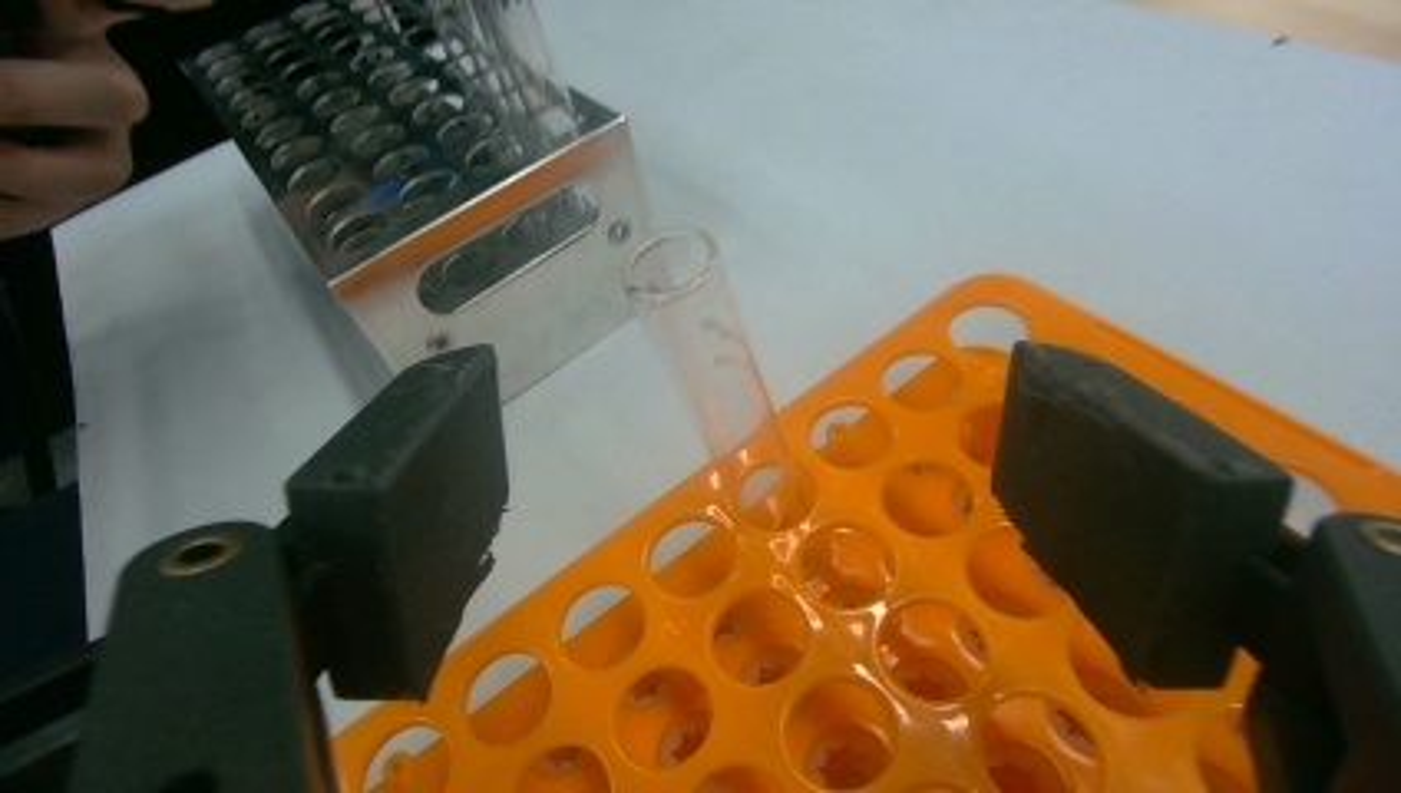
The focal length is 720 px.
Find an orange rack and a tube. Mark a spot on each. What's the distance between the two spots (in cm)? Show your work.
Orange rack: at (854, 652), depth ≈ 13.1 cm
Tube: at (672, 272), depth ≈ 10.6 cm
Difference across the image ≈ 7.3 cm
Depth difference = 13.1 − 10.6 = 2.5 cm
Straight-line distance = √(difference across the image² + depth difference²) = √(7.3² + 2.5²) = 7.7 cm
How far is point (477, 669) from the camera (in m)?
0.144
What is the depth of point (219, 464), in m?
0.266
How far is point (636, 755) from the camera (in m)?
0.129
